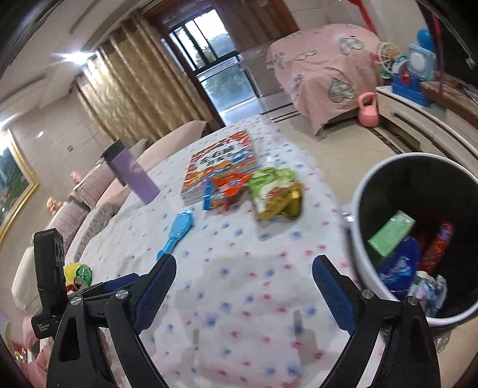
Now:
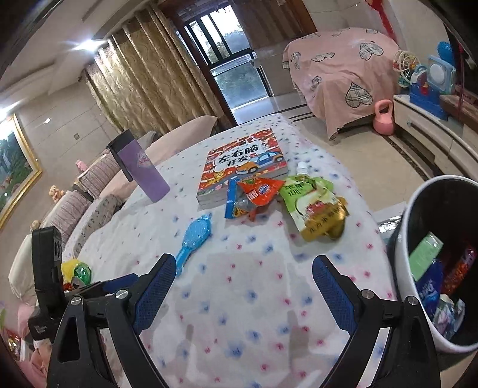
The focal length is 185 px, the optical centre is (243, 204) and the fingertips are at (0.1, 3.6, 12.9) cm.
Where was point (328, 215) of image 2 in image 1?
[283, 197]
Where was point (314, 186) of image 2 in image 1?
[276, 176]
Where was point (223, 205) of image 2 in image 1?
[203, 199]
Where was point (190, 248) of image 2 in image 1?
[175, 238]
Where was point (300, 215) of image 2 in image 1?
[262, 200]
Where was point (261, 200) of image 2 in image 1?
[232, 192]
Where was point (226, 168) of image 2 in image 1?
[206, 168]
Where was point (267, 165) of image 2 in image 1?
[240, 162]
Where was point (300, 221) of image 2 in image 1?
[262, 205]
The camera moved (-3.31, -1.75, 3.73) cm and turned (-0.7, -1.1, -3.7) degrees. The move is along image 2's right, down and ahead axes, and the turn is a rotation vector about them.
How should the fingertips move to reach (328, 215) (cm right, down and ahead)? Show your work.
In image 1: (283, 197)
Lens distortion: too large to triangulate
Depth by eye ≈ 16.2 cm
Right of the camera ≈ 8.2 cm
Down from the camera ≈ 1.0 cm
Offset = (right, down, depth) − fingertips = (8.2, 1.0, 16.2) − (0.1, 3.6, 12.9) = (8.1, -2.6, 3.3) cm
Is that point where the fingertips would close? no
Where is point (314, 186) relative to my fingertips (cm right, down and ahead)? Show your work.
In image 1: (276, 176)
Lens distortion: too large to triangulate
Depth by eye ≈ 21.4 cm
Right of the camera ≈ 8.7 cm
Down from the camera ≈ -2.2 cm
Offset = (right, down, depth) − fingertips = (8.7, -2.2, 21.4) − (0.1, 3.6, 12.9) = (8.6, -5.8, 8.5) cm
Is that point where the fingertips would close? no
